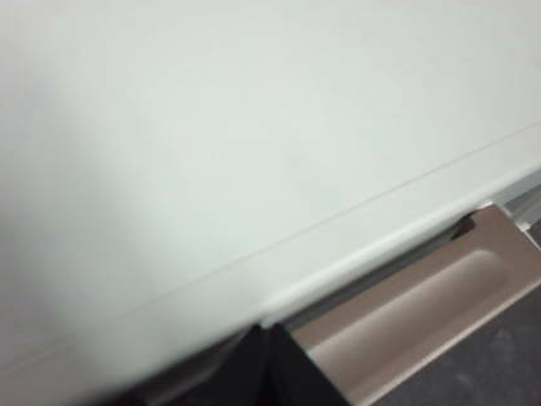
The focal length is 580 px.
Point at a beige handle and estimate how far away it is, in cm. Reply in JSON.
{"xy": [424, 309], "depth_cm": 14.7}
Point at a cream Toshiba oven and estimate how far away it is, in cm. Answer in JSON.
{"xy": [234, 86], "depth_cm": 15.5}
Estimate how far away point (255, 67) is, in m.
0.161
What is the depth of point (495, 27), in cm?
20.3
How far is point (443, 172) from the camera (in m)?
0.158
